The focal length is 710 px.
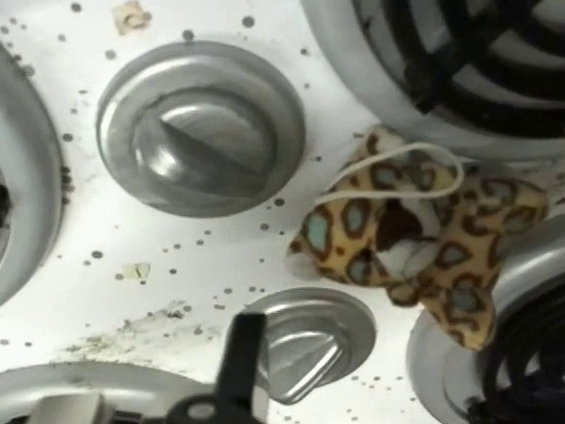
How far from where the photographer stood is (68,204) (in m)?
0.215

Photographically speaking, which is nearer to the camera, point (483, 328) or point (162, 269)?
point (483, 328)

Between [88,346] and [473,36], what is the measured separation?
0.549ft

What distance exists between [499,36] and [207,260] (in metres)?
0.114

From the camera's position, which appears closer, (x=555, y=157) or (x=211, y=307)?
(x=555, y=157)

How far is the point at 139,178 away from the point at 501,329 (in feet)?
0.427

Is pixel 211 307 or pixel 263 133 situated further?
pixel 211 307

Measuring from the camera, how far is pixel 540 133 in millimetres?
183

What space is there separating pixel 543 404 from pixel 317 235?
133mm

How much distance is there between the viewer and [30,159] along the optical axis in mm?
192

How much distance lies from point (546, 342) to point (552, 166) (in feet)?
0.217

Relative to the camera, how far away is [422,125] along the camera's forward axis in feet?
0.612

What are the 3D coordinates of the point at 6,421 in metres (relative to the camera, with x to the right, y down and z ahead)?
(-0.096, 0.074, 0.255)

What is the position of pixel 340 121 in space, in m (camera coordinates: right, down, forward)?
(0.017, -0.025, 0.202)

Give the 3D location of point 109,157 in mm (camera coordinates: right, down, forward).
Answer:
(-46, -14, 197)

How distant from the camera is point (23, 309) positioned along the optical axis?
239 millimetres

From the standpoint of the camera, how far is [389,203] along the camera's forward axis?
0.192 meters

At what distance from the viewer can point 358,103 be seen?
19.8cm

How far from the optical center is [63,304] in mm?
240

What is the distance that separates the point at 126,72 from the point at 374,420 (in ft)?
0.615

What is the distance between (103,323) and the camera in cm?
24.7
